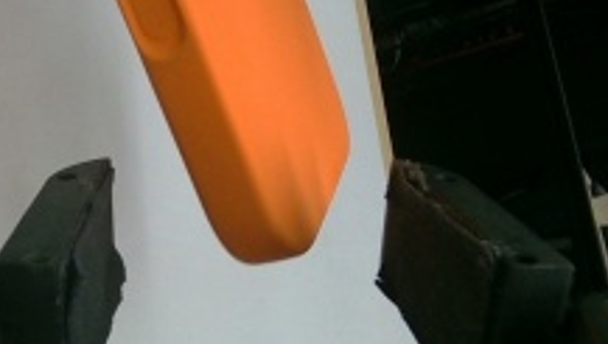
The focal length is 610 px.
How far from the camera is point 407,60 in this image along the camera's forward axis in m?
2.072

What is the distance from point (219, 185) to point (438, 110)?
6.158 feet

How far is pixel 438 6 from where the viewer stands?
1.943m

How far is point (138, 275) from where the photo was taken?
226 mm

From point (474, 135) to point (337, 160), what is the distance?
1754 millimetres

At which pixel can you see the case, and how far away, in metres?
(222, 62), 0.093 metres

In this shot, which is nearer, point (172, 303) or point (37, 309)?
point (37, 309)

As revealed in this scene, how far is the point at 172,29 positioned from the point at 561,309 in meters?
0.063

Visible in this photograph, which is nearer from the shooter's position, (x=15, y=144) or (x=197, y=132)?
(x=197, y=132)

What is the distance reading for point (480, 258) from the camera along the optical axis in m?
0.079

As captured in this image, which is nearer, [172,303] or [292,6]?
[292,6]

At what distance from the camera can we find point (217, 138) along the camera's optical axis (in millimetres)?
92

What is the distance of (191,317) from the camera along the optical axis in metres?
0.249

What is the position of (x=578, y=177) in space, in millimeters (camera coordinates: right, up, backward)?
(460, -9, -1134)

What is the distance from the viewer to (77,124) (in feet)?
0.700

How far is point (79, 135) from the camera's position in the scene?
8.39 inches

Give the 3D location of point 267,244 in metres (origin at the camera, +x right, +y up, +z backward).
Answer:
(-0.006, -0.012, -0.099)

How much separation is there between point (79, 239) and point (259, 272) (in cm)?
23.7
